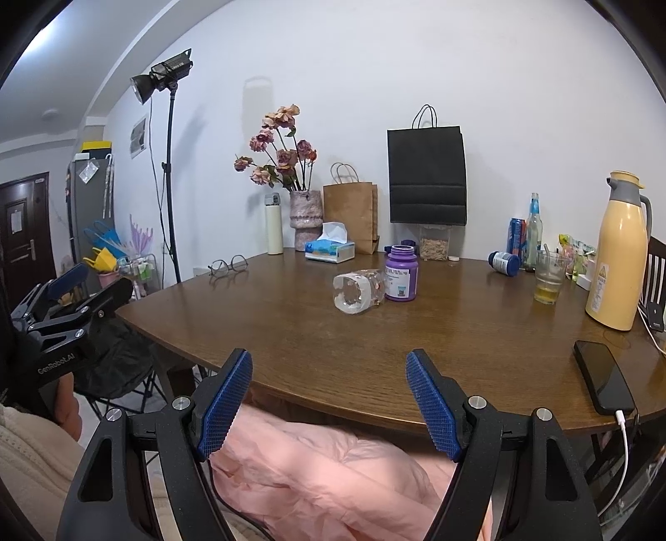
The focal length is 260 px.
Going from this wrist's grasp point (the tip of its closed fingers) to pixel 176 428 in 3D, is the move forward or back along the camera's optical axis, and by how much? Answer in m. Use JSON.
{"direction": "back", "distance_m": 0.070}

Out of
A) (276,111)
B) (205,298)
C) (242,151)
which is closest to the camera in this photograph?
(205,298)

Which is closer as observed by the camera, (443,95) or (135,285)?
(443,95)

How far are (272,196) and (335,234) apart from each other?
29.5cm

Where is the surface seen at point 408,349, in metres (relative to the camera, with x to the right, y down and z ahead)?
(0.105, 0.089, 0.319)

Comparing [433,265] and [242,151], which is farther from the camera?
[242,151]

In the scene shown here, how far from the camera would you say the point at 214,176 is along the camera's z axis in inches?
49.21

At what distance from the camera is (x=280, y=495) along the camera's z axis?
185mm

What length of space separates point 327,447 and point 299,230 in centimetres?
86.1

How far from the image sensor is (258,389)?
10.66 inches

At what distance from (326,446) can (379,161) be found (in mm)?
941

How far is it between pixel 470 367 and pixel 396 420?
0.422ft

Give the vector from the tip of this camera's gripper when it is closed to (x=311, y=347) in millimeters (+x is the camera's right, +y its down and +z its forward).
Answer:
(-26, 51, 206)

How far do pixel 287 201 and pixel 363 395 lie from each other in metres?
0.974

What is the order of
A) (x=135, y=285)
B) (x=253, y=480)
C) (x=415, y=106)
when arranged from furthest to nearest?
(x=135, y=285), (x=415, y=106), (x=253, y=480)

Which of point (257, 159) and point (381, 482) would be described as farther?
point (257, 159)

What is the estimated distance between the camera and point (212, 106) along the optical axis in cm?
112.6

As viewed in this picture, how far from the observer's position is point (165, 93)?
49.78 inches

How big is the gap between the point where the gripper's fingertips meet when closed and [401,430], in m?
0.142

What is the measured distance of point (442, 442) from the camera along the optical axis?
0.068m

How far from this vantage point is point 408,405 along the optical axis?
0.726ft

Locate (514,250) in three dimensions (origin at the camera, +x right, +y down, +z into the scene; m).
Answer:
(0.654, -0.112, 0.725)

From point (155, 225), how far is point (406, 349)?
2.020 m

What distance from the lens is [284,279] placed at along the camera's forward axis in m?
0.650

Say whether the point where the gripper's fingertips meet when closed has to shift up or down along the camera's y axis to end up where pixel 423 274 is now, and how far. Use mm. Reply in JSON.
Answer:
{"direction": "up", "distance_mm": 60}

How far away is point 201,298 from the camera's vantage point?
20.58 inches

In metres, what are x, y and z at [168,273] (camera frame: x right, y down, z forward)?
(-1.232, -0.072, 1.680)
